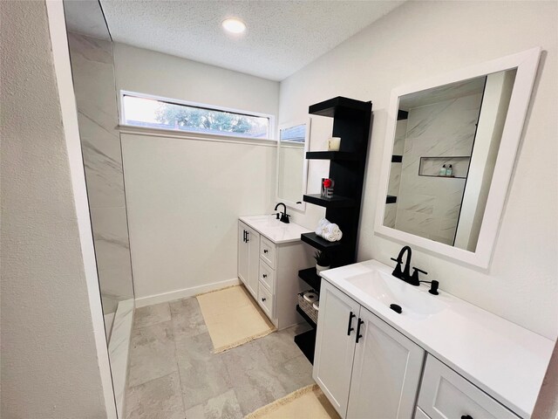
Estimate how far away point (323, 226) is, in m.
1.77
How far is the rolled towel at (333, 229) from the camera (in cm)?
169.7
